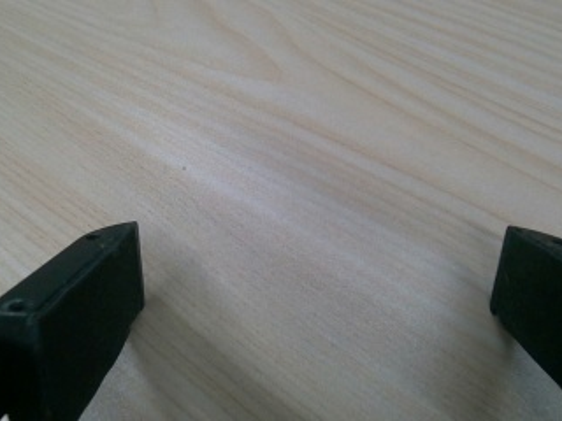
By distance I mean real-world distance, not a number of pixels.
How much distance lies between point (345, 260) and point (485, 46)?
0.104 metres

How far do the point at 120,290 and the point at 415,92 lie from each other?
11.3cm

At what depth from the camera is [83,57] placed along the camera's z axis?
140 millimetres

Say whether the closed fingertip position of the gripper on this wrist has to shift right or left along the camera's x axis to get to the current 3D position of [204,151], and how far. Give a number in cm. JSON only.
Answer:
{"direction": "left", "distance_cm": 3.2}

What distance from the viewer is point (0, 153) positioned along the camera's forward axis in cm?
11.9

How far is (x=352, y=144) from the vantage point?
12.2 centimetres

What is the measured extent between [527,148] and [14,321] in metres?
0.139

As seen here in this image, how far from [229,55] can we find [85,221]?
0.255 feet

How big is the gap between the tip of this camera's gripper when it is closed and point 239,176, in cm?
2.7

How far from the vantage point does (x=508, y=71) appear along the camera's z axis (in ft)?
0.450

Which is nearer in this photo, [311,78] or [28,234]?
[28,234]

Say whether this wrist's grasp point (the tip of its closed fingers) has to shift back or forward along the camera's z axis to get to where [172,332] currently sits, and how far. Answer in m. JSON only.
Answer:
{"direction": "back", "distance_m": 0.018}

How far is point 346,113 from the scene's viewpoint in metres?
0.128

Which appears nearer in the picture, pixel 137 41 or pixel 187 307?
pixel 187 307

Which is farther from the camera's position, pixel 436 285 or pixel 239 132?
pixel 239 132

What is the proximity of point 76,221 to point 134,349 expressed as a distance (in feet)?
0.136

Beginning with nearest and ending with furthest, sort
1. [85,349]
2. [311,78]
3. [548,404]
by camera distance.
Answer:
[85,349], [548,404], [311,78]

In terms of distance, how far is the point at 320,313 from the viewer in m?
0.097

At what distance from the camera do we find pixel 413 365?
0.300 ft

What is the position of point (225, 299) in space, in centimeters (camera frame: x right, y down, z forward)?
(-1.4, 2.3, 9.9)

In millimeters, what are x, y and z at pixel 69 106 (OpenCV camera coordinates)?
(-72, -36, 129)

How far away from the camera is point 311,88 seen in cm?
13.3

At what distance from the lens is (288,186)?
114 millimetres

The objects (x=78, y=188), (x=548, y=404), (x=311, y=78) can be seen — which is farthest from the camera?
(x=311, y=78)

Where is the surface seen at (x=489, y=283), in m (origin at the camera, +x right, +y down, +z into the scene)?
(0.055, 0.019, 0.101)

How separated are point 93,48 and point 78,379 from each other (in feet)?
0.413

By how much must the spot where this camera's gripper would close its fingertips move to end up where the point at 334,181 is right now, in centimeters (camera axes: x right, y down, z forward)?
(0.8, -1.5, 0.3)
